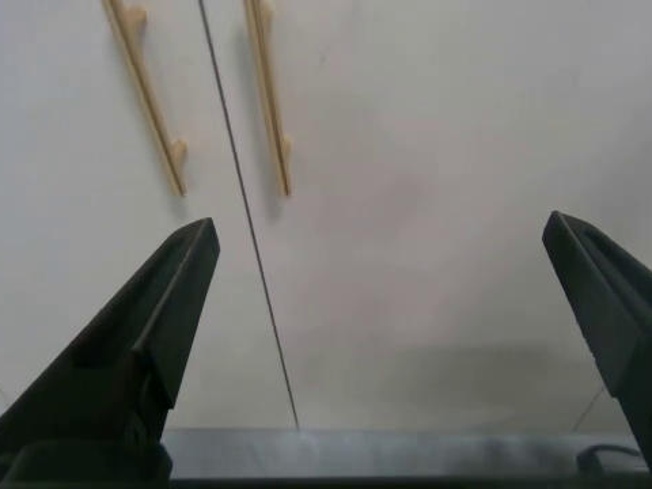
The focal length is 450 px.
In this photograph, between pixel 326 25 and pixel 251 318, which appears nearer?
pixel 326 25

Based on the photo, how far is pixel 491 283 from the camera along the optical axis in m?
0.42

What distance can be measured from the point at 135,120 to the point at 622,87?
33.9 cm

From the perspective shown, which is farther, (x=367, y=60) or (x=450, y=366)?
(x=450, y=366)

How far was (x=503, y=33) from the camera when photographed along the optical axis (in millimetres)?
264

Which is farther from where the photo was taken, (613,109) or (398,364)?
(398,364)

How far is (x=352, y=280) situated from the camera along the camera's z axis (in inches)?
16.82

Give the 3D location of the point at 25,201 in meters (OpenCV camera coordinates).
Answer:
(-0.249, -0.035, 0.373)

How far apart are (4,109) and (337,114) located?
23.3cm

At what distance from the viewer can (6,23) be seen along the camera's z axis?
275 millimetres

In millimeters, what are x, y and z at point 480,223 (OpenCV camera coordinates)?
(134, -18, 371)

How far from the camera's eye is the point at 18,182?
360 millimetres

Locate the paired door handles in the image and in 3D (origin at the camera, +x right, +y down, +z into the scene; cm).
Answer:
[151, 101], at (-11.6, -9.6, 29.9)

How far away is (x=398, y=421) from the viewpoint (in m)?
0.64

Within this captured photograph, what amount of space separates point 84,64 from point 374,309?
32.3 cm

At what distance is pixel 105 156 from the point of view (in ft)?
1.12

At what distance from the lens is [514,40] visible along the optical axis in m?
0.27

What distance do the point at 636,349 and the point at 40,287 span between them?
0.51m
